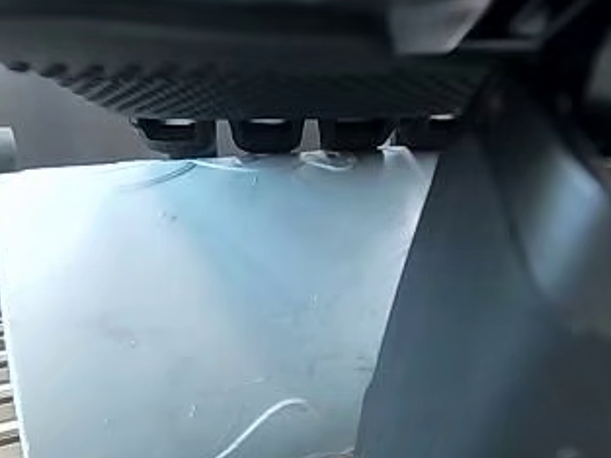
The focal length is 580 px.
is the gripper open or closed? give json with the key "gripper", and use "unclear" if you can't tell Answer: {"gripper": "unclear"}
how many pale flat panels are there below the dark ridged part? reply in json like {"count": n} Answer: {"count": 1}
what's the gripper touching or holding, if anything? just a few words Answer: a pale, shiny flat sheet or panel
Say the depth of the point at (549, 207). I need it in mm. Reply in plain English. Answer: 46mm from the camera.
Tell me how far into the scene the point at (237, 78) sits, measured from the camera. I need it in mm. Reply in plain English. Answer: Roughly 65mm from the viewpoint.
